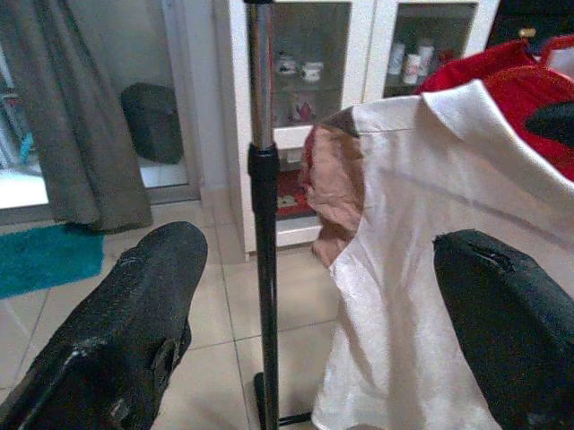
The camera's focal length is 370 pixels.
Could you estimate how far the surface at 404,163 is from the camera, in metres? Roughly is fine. Approximately 0.35 m.
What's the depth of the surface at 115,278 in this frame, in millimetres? Approximately 69 mm.
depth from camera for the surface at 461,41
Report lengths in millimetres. Approximately 1026 mm.
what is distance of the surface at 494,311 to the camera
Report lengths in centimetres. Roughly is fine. Approximately 7 cm.
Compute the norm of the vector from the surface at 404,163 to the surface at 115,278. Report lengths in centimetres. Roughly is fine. Approximately 32 cm.
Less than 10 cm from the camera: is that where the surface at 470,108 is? Nope.
